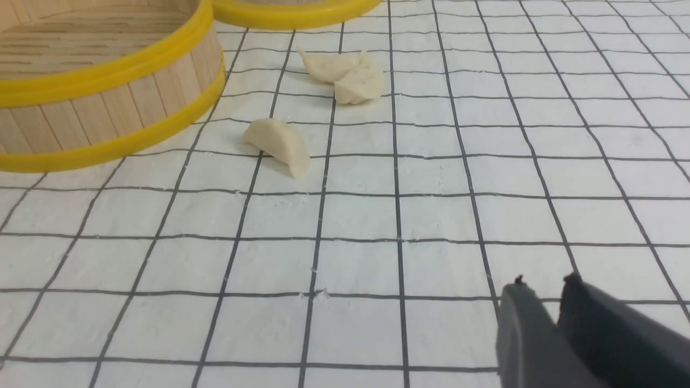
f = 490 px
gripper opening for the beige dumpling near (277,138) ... 2.5 centimeters
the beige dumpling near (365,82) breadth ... 3.1 centimeters
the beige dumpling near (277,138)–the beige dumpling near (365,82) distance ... 10.1 centimeters
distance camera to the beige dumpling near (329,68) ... 41.3 centimeters
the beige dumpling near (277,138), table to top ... 2.3 centimeters
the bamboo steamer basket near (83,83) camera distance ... 31.0 centimeters
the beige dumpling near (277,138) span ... 5.1 centimeters
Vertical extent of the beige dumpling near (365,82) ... 2.1 centimeters
